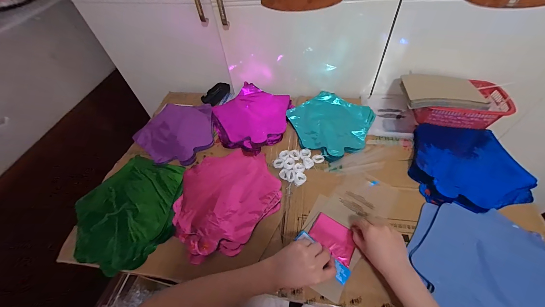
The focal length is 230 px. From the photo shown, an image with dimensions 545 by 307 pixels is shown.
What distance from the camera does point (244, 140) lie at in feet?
2.059

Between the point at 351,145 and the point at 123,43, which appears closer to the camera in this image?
the point at 351,145

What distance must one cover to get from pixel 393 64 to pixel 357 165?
0.327 metres

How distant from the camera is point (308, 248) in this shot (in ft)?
1.289

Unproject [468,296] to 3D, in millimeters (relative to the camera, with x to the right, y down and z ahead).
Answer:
(336, 245, 394)

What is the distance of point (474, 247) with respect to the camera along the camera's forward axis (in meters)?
0.434

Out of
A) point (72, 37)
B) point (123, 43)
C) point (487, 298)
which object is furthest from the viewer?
point (123, 43)

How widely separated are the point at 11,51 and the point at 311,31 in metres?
0.794

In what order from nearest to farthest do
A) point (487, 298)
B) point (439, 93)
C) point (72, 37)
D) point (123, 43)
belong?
point (487, 298) → point (439, 93) → point (72, 37) → point (123, 43)

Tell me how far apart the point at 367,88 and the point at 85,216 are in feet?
2.747

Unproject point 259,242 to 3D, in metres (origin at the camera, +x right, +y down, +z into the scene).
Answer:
(-0.027, 0.185, 0.476)

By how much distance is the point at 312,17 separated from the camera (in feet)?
1.932

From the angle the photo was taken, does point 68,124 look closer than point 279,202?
No

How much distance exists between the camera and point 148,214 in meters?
0.513

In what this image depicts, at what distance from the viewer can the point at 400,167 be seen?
1.804 feet

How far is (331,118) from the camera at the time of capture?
0.663 metres

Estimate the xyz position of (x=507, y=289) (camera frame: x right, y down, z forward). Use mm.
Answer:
(406, 234, 396)

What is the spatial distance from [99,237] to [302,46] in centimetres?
68.0

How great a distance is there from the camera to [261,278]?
1.232 feet

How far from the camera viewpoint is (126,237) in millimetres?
486

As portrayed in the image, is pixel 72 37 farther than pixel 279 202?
Yes

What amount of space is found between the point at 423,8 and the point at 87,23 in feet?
3.270

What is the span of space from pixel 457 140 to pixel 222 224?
629 mm
